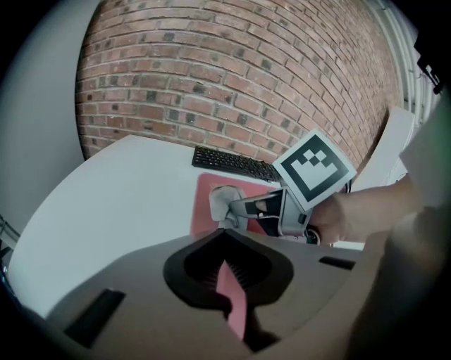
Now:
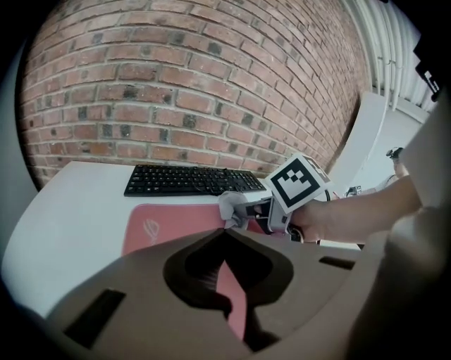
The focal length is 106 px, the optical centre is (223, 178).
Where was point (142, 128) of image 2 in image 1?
[205, 118]
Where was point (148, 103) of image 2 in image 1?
[213, 99]
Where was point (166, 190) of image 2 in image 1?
[224, 167]
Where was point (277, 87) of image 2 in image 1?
[311, 99]
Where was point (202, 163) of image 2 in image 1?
[245, 154]
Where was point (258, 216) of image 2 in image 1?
moved
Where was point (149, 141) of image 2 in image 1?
[208, 130]
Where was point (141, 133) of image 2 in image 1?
[203, 123]
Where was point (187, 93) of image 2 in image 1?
[244, 97]
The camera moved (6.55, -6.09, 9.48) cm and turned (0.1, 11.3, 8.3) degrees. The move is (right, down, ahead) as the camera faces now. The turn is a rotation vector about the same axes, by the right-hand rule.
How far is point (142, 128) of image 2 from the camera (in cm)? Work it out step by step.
Match in image 1: (205, 118)
Lens distortion: too large to triangulate
Depth ≈ 25.1 cm
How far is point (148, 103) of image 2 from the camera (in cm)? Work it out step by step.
Match in image 1: (213, 99)
Lens distortion: too large to triangulate
Depth ≈ 21.8 cm
